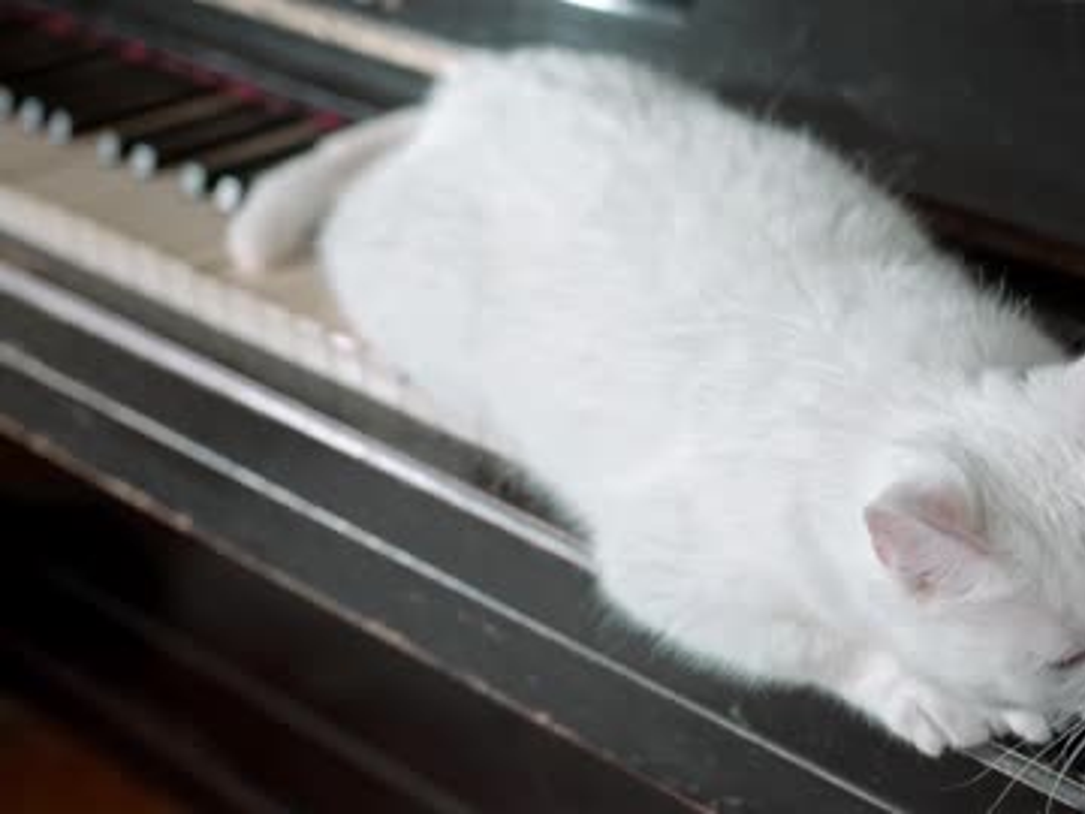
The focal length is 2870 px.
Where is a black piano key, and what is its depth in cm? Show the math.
Pixel: (200, 137)
Opposite edges: (128, 161), (293, 113)
Apparent size = sqrt((293 - 128)^2 + (161 - 113)^2) = 172 px
Physical size: about 8.4 cm
Distance = focal length * physical size / apparent size = 2870 * 8.4 / 172 = 140.2 cm
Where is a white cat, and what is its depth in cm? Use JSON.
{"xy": [764, 393], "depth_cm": 105.8}
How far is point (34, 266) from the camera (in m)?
1.33
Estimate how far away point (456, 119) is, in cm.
125.0
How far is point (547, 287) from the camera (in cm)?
115.0
